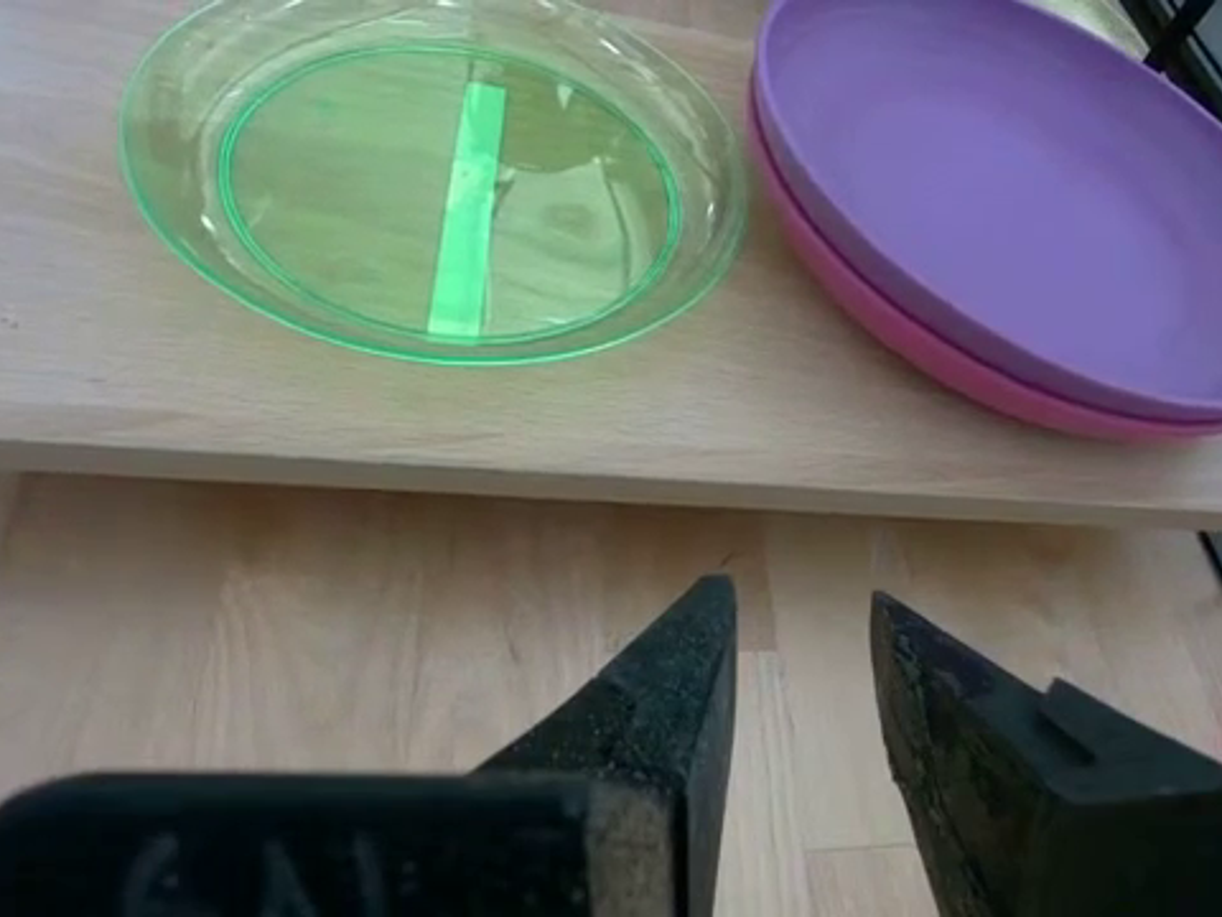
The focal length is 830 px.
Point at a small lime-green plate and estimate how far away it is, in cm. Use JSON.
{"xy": [439, 169], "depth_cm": 22.7}
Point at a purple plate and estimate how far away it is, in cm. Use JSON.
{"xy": [1022, 182], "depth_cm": 28.2}
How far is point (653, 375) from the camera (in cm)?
20.7
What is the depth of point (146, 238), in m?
0.19
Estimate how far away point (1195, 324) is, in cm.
25.8
